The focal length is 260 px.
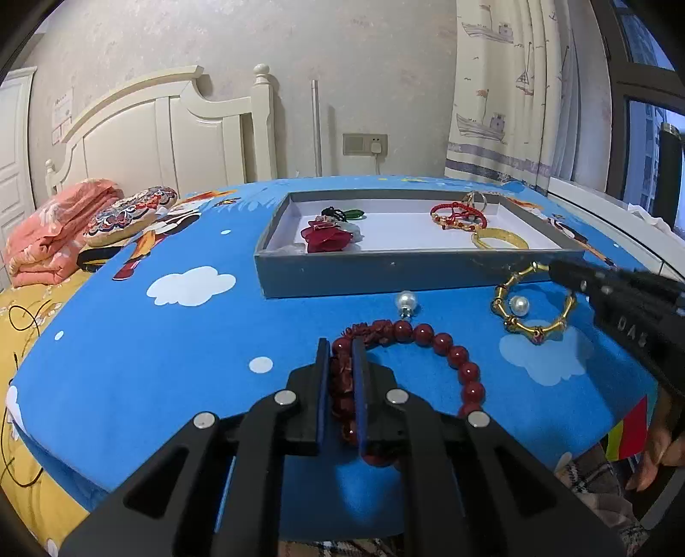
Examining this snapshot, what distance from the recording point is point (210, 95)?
0.768 metres

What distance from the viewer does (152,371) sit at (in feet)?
0.385

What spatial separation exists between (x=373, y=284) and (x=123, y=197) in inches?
52.90

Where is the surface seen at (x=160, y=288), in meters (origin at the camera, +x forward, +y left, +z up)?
(0.192, 0.158, -0.006)

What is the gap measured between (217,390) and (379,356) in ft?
0.277

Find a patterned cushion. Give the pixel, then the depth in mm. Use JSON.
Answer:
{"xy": [129, 214], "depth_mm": 565}

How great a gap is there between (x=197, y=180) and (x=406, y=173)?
86.5cm

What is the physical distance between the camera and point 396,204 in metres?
0.312

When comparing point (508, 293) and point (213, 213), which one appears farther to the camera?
point (213, 213)

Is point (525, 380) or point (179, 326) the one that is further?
point (179, 326)

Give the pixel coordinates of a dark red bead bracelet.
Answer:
(445, 347)

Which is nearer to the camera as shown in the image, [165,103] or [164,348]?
[164,348]

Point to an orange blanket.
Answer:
[56, 232]

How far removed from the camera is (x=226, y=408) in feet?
0.343

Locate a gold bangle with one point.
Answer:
[499, 240]

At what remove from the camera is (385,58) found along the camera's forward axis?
736 mm

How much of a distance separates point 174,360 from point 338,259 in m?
0.117

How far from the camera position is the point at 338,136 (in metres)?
0.908

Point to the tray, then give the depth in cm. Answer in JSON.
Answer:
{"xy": [385, 270], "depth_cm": 16.8}

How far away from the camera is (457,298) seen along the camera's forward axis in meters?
0.172

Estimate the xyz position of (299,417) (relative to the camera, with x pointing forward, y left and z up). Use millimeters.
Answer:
(69, 12, -39)

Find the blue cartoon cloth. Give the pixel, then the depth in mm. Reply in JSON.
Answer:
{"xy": [171, 364], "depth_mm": 124}

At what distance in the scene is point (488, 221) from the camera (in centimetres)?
30.0
